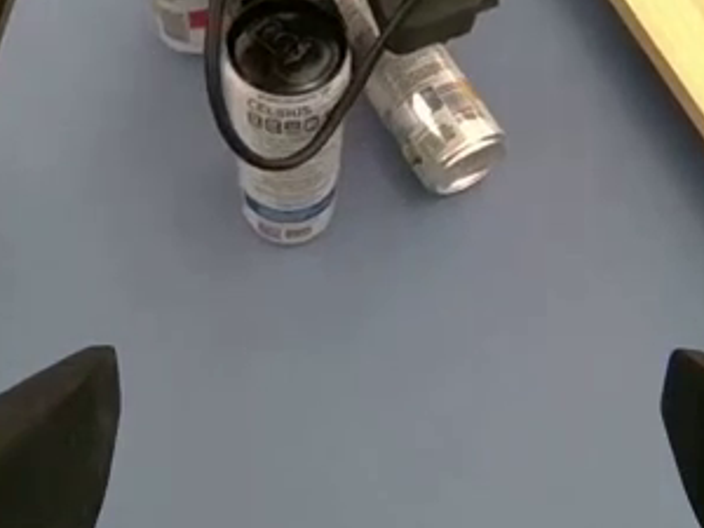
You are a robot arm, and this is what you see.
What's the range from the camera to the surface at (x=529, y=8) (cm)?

54.4cm

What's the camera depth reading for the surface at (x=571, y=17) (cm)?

54.3cm

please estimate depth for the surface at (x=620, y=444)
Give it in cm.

42.8cm

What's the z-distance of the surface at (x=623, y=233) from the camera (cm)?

47.9cm

